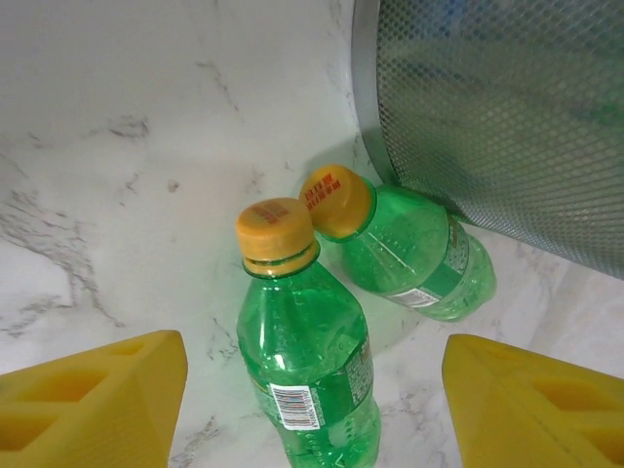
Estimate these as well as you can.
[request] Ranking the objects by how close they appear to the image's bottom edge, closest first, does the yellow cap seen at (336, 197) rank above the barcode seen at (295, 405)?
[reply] no
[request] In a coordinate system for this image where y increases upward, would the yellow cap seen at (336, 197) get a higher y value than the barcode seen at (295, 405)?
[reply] yes
